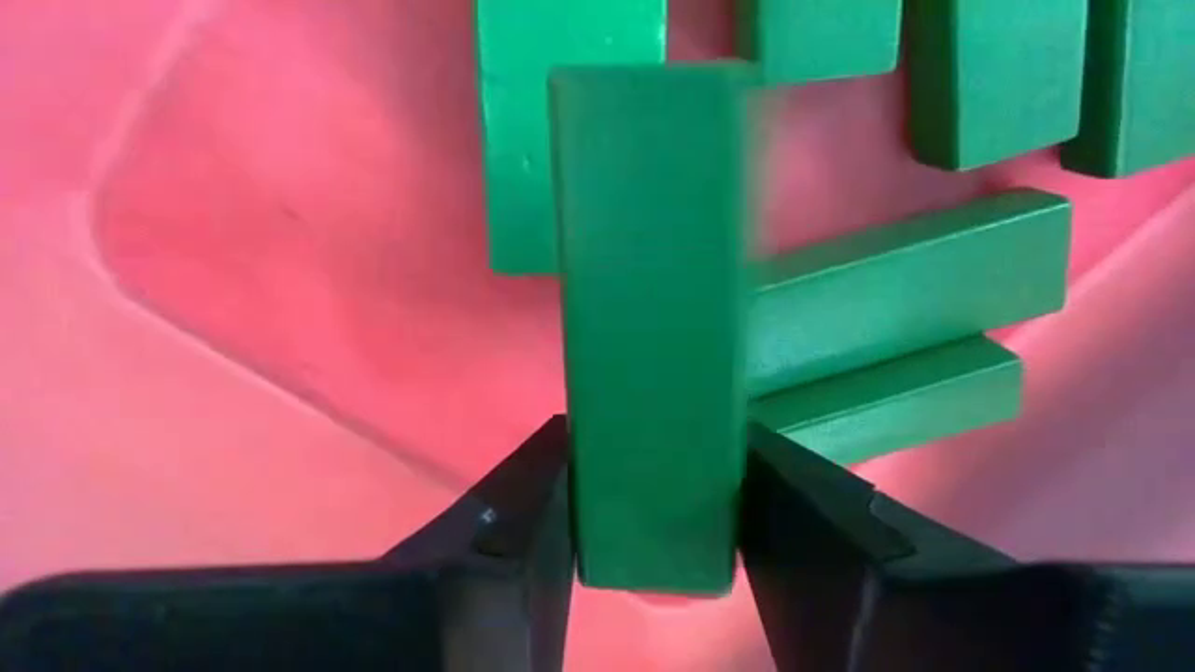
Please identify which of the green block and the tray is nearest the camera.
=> The green block
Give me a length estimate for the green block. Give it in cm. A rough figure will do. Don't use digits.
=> Seven centimetres
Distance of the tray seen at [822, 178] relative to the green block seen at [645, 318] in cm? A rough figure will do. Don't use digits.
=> Six centimetres
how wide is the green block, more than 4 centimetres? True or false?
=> False
